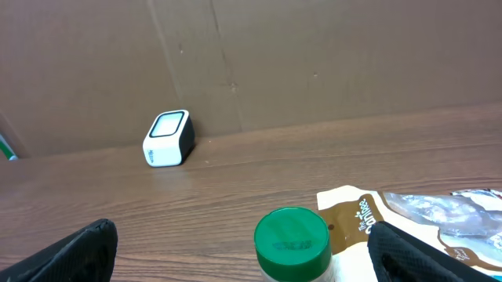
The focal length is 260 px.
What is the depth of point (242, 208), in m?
0.388
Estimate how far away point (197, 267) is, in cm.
30.9
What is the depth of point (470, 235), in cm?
23.9
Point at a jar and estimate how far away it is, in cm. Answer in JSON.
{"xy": [292, 236], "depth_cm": 21.8}
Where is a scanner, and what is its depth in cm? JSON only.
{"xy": [169, 139], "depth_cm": 54.5}
